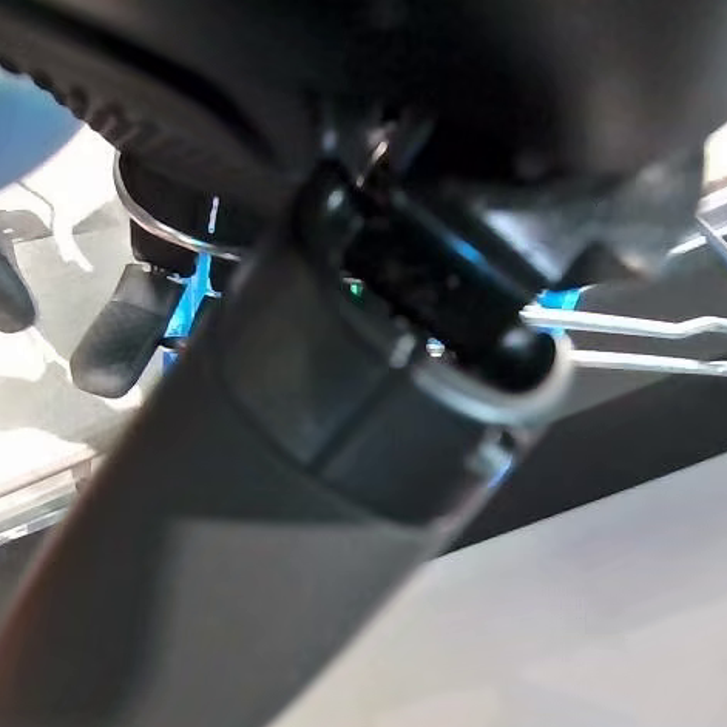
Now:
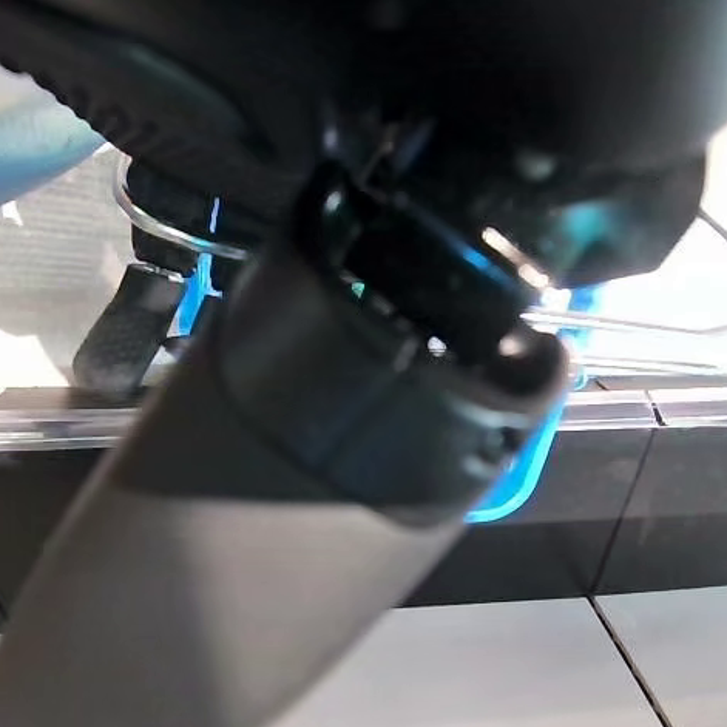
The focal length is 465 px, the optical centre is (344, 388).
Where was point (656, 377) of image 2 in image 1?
out of view
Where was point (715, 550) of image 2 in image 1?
out of view
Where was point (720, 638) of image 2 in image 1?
out of view
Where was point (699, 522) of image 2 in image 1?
out of view
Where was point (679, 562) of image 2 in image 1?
out of view
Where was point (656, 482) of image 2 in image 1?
out of view
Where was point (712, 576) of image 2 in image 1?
out of view
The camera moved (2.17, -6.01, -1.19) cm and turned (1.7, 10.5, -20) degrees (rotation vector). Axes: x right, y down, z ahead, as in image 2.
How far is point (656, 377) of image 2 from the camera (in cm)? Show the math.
Same point in image 1: out of view, so can't triangulate
Depth ≈ 56.4 cm
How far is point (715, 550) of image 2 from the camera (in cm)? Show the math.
Same point in image 1: out of view, so can't triangulate
Depth ≈ 61.0 cm
